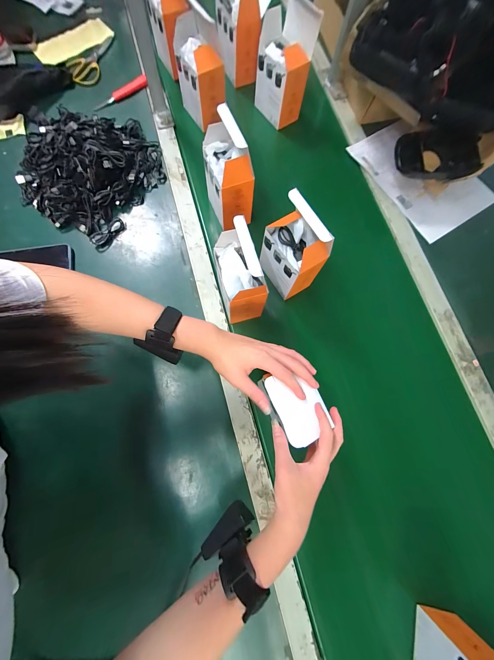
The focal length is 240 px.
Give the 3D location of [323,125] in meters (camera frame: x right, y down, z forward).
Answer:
(0.196, -0.523, 0.671)

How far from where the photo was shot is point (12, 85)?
58.0 centimetres

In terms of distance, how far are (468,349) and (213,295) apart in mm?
506

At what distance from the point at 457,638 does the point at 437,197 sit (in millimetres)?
777

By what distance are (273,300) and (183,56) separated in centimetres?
52.8

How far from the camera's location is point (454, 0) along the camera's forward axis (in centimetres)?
51.6

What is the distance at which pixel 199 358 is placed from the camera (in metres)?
0.47

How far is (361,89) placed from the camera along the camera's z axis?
1.956 ft

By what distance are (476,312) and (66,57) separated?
45.71 inches

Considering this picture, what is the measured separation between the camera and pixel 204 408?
464 millimetres

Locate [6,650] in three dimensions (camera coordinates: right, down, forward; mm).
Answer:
(-221, 295, 202)

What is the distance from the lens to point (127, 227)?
0.52 m

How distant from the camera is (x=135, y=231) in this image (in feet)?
1.70

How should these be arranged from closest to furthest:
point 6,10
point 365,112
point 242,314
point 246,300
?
point 246,300 → point 242,314 → point 365,112 → point 6,10

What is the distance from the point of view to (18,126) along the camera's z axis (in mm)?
581

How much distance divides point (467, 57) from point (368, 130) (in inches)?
7.32

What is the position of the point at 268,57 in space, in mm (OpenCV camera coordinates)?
(41, -558, 539)

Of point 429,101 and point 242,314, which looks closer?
point 242,314

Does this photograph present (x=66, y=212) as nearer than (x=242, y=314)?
No

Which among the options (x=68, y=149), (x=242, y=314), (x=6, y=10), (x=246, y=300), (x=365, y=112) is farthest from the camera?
(x=6, y=10)

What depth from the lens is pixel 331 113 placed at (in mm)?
659

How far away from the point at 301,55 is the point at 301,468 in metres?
0.76
